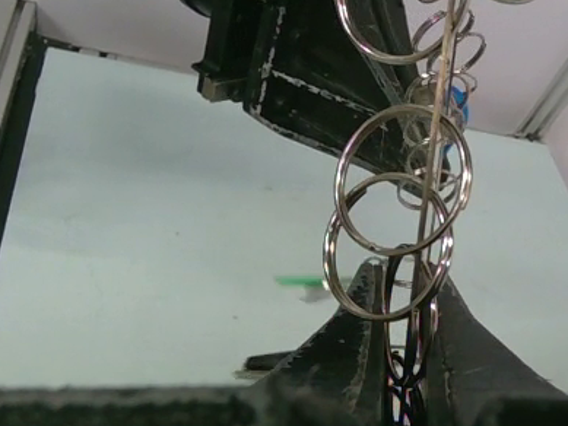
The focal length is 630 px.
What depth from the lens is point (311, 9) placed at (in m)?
0.24

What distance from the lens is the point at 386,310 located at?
0.361 feet

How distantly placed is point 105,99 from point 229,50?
1.660 feet

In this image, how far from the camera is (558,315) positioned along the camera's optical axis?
2.317 feet

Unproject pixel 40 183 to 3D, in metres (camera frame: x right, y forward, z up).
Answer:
(-0.221, 0.638, 0.028)

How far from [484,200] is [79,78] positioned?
1.665 feet

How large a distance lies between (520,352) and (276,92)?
1.684ft

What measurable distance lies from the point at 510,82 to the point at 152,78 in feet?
1.72

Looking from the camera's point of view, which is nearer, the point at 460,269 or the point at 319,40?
the point at 319,40

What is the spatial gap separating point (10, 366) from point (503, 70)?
2.427 feet

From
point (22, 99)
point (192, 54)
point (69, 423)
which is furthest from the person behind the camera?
point (192, 54)

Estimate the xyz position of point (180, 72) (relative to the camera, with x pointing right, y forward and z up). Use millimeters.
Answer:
(-133, 881, 189)

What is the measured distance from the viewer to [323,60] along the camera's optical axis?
0.25 metres

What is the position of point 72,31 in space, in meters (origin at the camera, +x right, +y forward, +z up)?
(-0.253, 0.833, 0.224)

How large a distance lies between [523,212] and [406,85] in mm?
634

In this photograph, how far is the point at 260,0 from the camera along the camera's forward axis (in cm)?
24.8

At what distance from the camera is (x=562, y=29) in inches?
33.65

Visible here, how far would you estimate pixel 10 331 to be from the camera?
540 mm

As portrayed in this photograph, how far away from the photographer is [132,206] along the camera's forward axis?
0.65 m

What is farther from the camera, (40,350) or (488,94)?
(488,94)

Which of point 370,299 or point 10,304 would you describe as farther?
point 10,304

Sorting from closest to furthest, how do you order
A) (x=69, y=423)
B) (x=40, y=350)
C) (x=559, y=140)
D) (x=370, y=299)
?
1. (x=69, y=423)
2. (x=370, y=299)
3. (x=40, y=350)
4. (x=559, y=140)

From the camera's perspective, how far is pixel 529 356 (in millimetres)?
655
